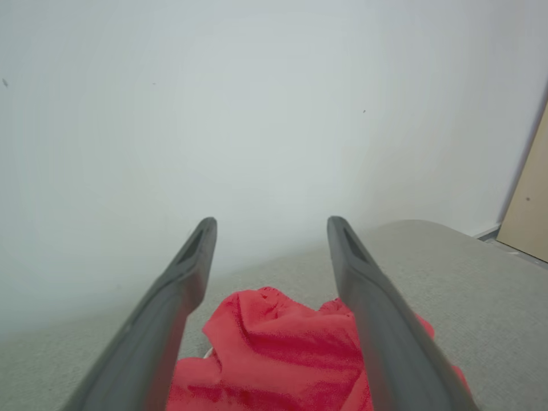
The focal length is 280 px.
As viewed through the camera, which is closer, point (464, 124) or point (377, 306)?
point (377, 306)

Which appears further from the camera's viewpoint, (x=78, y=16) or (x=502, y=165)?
(x=502, y=165)

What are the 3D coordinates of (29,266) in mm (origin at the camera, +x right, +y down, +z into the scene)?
(-370, 91, 397)

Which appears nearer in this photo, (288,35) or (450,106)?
(288,35)

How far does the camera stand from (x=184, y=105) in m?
0.439

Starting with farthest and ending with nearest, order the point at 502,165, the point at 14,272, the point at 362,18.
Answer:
1. the point at 502,165
2. the point at 362,18
3. the point at 14,272

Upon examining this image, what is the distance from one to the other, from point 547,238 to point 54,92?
1.528 meters

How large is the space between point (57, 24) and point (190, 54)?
0.168 meters

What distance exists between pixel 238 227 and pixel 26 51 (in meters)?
0.404

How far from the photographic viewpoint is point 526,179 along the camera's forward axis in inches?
41.72

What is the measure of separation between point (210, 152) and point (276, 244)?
0.832 feet

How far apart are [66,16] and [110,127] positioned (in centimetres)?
13.9

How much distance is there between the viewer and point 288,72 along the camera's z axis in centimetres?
50.9

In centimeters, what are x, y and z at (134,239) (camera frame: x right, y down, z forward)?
(-23.9, 5.9, 46.4)

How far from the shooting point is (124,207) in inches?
17.38

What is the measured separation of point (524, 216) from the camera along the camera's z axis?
1.085m

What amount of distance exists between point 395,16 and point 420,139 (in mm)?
306

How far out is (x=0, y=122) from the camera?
0.335 metres

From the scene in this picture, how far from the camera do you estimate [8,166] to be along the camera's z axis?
352mm

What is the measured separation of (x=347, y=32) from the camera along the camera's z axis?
0.540 m

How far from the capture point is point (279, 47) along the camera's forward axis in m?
0.486

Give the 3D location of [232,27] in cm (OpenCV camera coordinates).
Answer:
(-6.5, -27.9, 43.9)

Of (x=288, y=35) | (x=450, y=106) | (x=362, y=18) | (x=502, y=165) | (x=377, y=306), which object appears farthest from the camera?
(x=502, y=165)
